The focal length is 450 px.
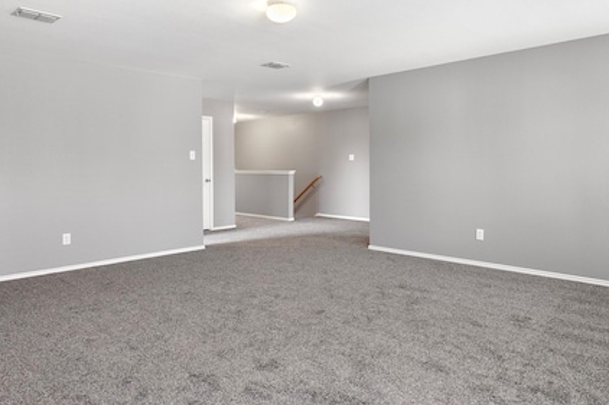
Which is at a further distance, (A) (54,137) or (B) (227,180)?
(B) (227,180)

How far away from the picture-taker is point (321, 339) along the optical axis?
298 centimetres

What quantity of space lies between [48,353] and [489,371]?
2.56 meters

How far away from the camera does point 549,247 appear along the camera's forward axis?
15.0 ft

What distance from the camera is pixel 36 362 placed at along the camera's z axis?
268 centimetres

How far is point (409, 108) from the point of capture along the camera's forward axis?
561 cm

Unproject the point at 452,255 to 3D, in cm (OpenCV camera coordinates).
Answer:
(174, 62, 535)

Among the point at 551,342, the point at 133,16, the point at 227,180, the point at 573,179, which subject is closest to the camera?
the point at 551,342

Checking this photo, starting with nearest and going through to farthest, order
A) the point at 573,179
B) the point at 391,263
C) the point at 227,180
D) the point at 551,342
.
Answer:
the point at 551,342 < the point at 573,179 < the point at 391,263 < the point at 227,180

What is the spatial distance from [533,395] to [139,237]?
4675 millimetres

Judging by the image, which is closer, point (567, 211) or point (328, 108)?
point (567, 211)

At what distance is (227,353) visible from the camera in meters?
2.77

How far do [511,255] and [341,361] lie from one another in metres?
2.99

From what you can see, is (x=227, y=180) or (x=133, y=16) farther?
(x=227, y=180)

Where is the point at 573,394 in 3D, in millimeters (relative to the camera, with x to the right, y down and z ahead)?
(1316, 933, 2252)

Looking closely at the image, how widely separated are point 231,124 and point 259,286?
14.6ft

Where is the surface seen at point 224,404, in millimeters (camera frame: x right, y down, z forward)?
(-373, 943, 2193)

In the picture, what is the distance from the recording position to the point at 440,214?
5.40m

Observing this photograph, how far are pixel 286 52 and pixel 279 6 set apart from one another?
4.86 ft

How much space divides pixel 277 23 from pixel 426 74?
240 centimetres

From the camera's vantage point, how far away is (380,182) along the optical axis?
600 centimetres

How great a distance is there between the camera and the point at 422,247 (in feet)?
18.5

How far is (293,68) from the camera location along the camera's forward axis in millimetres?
5444
